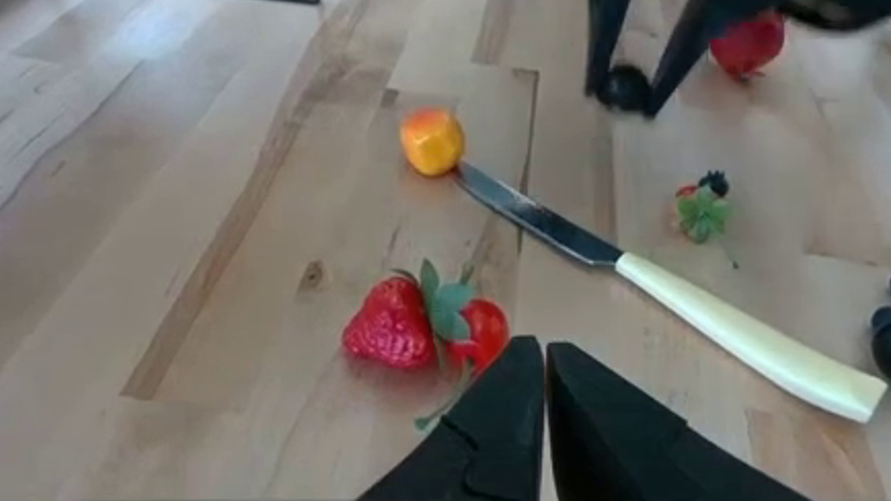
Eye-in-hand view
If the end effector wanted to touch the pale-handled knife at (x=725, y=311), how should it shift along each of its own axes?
Right by 3.4 in, down by 2.2 in, forward by 5.6 in
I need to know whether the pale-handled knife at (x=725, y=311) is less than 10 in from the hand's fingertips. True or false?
True
